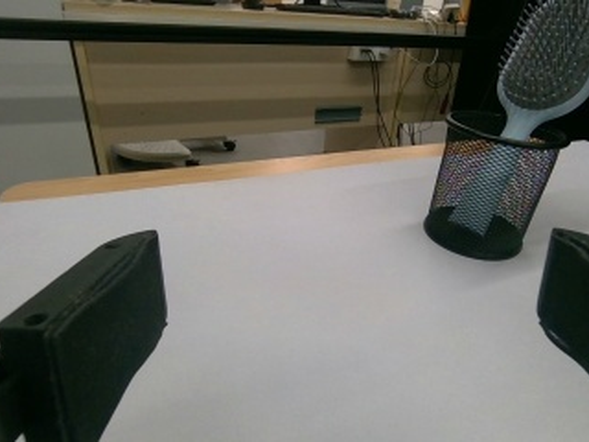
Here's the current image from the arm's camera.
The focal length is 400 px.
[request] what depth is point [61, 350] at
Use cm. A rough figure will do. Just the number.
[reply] 6
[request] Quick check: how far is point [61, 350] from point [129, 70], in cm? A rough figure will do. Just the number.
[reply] 138
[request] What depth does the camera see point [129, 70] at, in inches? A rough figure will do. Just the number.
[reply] 49
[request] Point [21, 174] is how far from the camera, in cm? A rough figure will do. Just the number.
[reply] 123
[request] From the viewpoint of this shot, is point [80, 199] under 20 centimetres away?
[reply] No.
